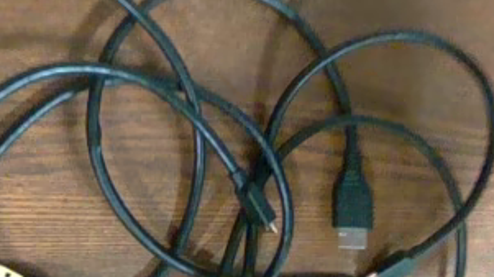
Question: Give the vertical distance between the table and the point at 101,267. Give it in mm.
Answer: approx. 0 millimeters

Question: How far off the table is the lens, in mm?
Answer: approx. 237 millimeters

